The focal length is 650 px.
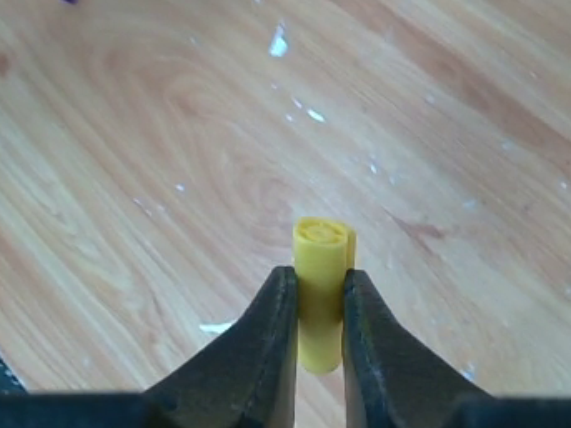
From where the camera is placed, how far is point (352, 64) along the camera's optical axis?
0.988ft

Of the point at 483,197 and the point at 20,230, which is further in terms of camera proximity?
the point at 20,230

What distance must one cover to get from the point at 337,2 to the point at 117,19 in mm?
124

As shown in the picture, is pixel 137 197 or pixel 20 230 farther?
pixel 20 230

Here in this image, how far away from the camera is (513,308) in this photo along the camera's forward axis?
0.873ft

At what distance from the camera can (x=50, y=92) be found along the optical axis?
14.39 inches

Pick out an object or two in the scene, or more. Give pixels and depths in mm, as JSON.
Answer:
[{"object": "yellow cap", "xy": [322, 283], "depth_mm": 139}]

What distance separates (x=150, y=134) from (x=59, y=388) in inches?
5.55

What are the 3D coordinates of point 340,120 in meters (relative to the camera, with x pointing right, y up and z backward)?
(0.026, 0.044, -0.301)

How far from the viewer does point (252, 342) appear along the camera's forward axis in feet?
0.328

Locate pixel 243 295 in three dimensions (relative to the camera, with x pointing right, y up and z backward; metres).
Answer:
(-0.019, -0.039, -0.312)

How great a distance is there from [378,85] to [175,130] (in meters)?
0.107

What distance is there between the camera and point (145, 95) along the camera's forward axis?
1.122ft

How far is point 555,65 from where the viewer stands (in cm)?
26.7

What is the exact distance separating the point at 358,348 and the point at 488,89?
0.683 ft

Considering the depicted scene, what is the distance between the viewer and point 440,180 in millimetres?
282

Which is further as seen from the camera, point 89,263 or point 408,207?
point 89,263

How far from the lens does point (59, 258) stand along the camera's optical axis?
0.353 meters
